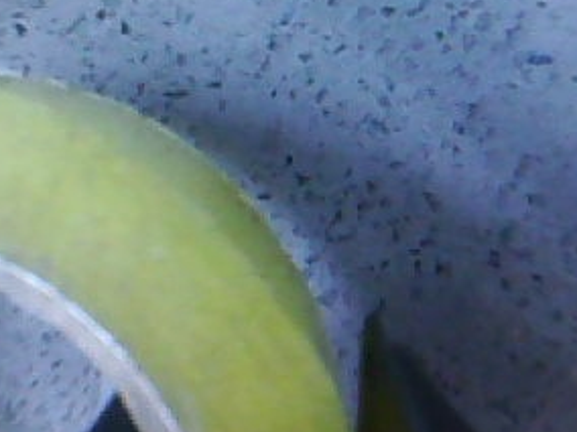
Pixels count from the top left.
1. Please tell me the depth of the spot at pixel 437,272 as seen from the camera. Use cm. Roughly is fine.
~21 cm
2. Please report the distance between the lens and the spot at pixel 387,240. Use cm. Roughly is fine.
~21 cm
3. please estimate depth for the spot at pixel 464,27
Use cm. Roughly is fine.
~20 cm
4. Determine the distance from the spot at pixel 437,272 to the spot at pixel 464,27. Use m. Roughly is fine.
~0.05 m
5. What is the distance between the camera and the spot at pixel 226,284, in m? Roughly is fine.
~0.10 m
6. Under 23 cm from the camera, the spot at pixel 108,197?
yes
